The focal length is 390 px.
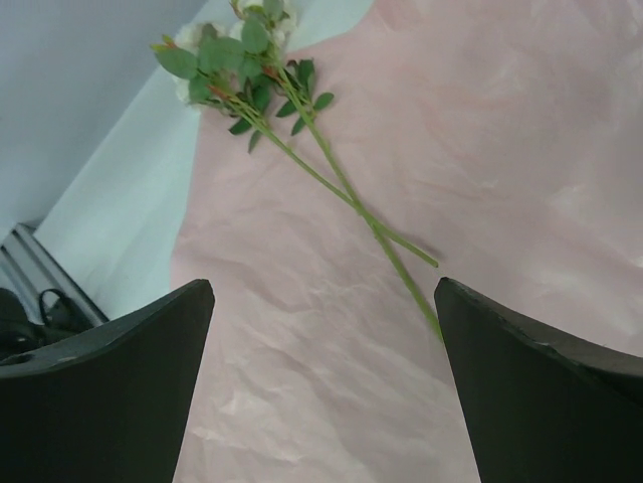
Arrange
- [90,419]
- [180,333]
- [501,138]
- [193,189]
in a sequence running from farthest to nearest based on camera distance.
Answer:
[193,189] → [501,138] → [180,333] → [90,419]

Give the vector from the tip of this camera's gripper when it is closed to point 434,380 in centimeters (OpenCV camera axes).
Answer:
(8.6, 9.4, 15.1)

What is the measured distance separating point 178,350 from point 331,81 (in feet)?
1.378

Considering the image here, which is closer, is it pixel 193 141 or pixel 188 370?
pixel 188 370

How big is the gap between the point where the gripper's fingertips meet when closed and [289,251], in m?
0.250

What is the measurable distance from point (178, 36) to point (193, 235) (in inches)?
11.24

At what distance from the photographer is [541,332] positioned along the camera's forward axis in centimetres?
9.0

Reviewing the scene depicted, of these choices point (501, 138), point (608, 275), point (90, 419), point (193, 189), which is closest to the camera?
point (90, 419)

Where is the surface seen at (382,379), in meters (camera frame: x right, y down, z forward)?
(0.047, 0.115, 0.315)

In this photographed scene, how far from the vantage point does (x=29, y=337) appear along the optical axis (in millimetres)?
351

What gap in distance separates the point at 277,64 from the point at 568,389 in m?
0.487

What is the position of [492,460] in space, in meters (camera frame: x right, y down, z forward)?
(0.043, 0.057, 0.099)

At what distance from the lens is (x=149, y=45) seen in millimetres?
640

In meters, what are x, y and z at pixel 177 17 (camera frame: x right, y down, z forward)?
(-0.247, -0.368, 0.653)

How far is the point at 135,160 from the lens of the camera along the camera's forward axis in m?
0.565

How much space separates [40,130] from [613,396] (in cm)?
73.5

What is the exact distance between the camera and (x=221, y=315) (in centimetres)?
39.5

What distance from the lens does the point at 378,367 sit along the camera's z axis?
1.050 feet

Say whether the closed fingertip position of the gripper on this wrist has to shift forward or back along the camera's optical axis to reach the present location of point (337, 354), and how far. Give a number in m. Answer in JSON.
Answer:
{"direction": "forward", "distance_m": 0.187}

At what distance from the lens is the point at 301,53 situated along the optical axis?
0.507 m

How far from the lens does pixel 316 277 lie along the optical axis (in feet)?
1.223

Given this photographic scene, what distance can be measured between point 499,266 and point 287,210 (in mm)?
215

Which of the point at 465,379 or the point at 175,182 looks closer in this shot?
the point at 465,379

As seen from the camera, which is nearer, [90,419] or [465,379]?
[90,419]

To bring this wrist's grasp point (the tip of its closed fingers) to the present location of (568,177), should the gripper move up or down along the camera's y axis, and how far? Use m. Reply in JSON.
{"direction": "up", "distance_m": 0.065}

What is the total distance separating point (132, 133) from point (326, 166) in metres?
0.352

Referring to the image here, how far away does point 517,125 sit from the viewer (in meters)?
0.346
